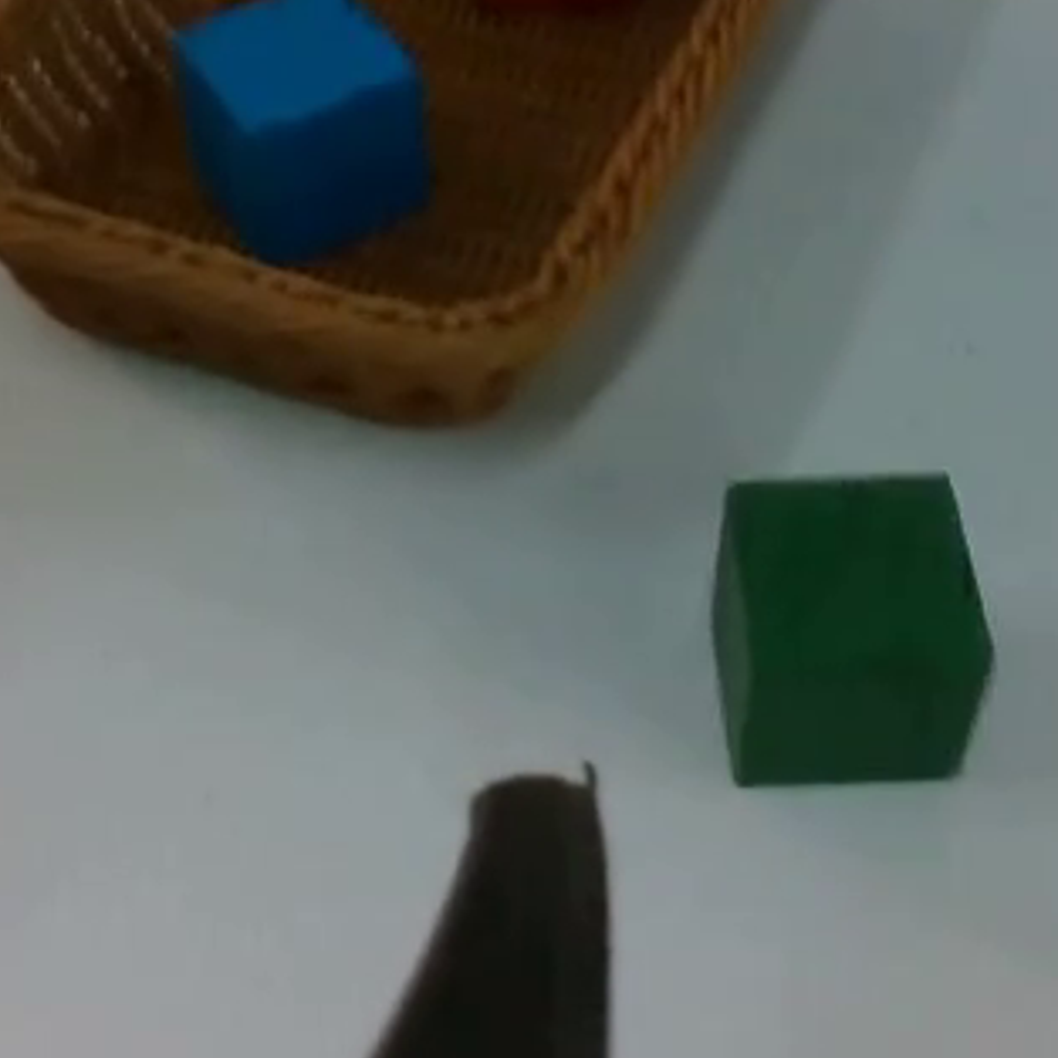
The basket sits 50.1 cm from the camera.
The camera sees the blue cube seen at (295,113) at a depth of 51.9 cm.
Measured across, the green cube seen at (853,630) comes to 5.9 cm.
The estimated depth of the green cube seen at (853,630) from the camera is 41.8 cm.
